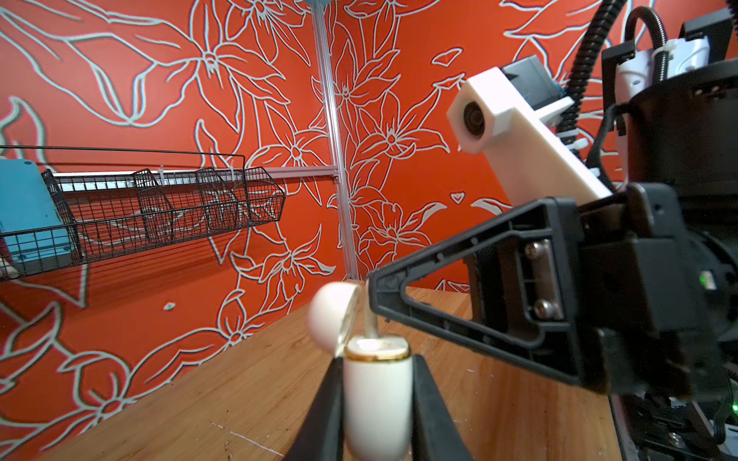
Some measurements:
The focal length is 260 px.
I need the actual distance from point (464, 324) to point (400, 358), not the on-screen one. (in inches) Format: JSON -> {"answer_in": 1.5}
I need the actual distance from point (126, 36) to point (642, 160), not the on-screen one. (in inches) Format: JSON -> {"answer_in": 31.4}
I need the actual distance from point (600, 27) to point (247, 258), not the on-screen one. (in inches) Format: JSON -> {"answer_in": 30.0}
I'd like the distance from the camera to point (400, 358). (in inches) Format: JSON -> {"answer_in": 2.9}
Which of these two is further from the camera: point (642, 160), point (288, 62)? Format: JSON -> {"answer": "point (288, 62)"}
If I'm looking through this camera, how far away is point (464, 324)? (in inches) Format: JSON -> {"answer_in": 4.0}
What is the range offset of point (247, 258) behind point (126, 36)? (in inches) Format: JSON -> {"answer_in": 7.8}
